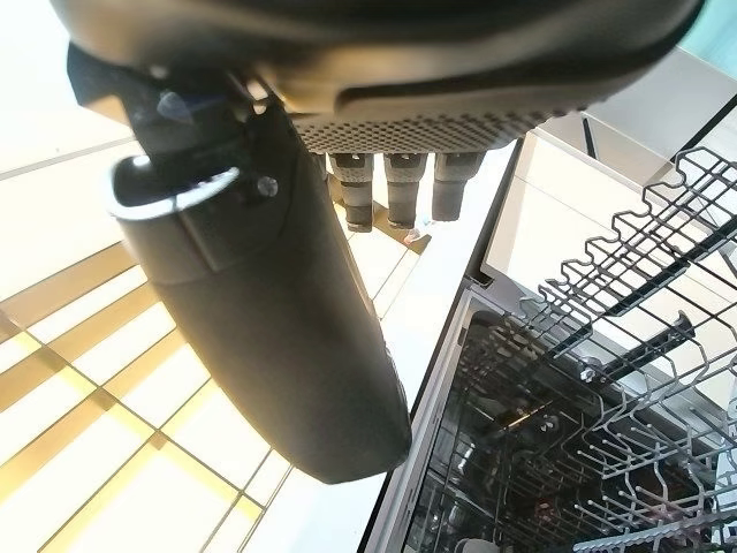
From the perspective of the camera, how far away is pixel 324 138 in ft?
0.256

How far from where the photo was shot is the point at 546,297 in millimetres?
470

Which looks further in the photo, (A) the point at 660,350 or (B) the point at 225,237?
(A) the point at 660,350

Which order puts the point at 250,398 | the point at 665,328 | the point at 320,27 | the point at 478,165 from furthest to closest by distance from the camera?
the point at 665,328 > the point at 478,165 > the point at 250,398 > the point at 320,27

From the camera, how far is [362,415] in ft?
0.250

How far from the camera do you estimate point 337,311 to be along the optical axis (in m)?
0.067

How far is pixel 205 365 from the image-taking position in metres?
0.069

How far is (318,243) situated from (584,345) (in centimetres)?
52.5

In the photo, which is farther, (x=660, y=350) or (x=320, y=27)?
(x=660, y=350)

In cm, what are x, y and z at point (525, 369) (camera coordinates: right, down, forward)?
(23.3, 12.0, 51.9)

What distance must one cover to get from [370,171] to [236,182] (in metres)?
0.090

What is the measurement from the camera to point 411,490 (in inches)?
11.70

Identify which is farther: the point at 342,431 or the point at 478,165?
the point at 478,165

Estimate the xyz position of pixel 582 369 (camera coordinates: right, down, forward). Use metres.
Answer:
(0.300, 0.114, 0.491)

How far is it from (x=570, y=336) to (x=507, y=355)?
0.092m

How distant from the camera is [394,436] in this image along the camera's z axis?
0.278 feet

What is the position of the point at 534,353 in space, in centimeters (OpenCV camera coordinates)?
(24.1, 9.4, 50.6)

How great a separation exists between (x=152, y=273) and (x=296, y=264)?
24 millimetres

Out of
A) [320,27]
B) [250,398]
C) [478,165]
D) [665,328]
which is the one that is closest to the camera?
[320,27]

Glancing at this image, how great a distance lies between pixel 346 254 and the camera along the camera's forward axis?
0.230ft

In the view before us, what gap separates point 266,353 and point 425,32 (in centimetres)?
5.5

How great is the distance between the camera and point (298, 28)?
0.142 ft

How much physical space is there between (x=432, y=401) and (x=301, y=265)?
0.329 meters
